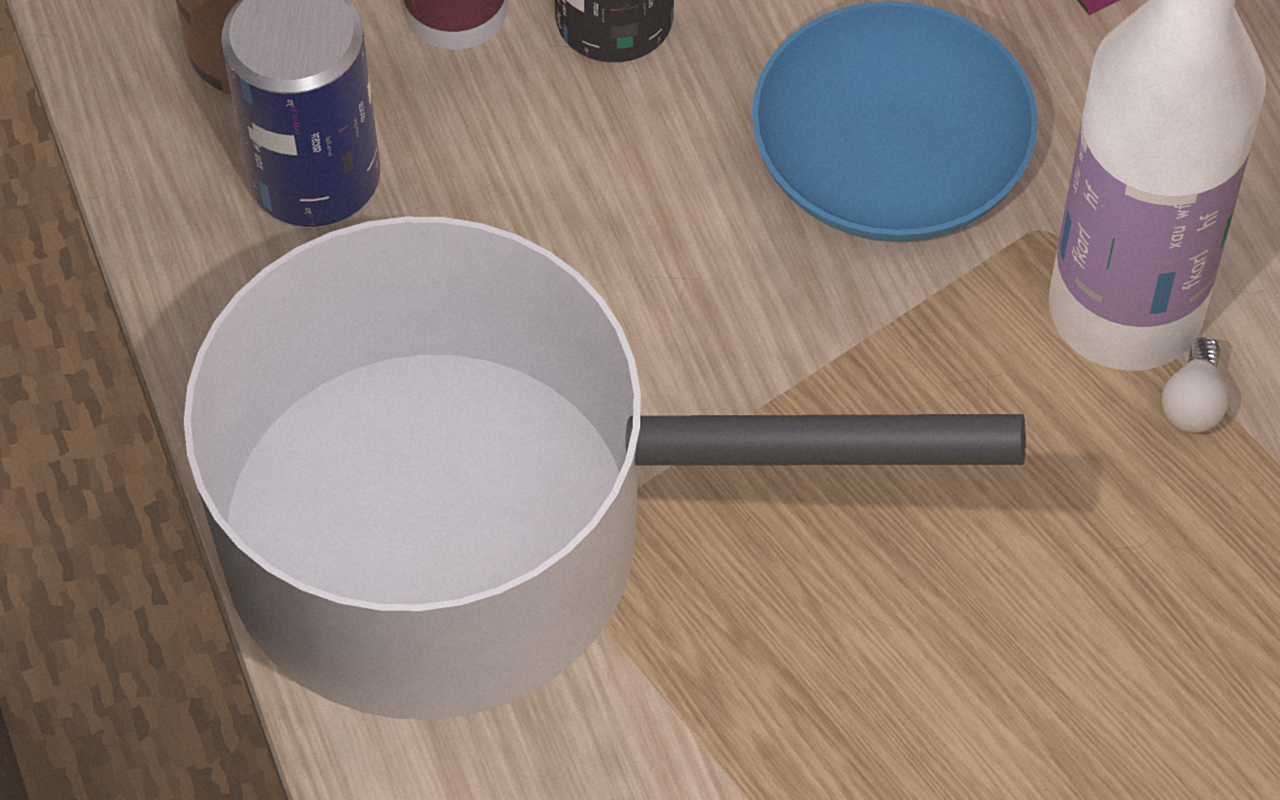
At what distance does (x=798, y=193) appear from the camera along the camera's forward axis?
1618 mm

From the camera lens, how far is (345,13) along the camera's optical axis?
1547 millimetres

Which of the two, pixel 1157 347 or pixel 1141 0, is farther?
pixel 1141 0

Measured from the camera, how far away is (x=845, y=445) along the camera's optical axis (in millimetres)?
1420

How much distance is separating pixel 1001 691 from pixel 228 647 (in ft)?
3.51

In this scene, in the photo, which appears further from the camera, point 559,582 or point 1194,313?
point 1194,313

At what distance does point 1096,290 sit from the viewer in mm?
1541

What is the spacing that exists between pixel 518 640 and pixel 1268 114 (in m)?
0.49

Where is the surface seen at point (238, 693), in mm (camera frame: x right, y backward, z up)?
(-297, -2442, -217)

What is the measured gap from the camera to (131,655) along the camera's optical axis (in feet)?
8.07

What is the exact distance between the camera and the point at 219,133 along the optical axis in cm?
166.1

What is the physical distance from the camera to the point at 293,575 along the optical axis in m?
1.53

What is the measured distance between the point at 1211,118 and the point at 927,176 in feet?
0.80

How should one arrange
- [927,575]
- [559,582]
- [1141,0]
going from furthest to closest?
[1141,0], [927,575], [559,582]

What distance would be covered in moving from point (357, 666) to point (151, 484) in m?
1.11

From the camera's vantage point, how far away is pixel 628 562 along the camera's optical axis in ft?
4.97

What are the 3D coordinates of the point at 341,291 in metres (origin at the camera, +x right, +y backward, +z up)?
(-0.138, -1.529, 0.050)
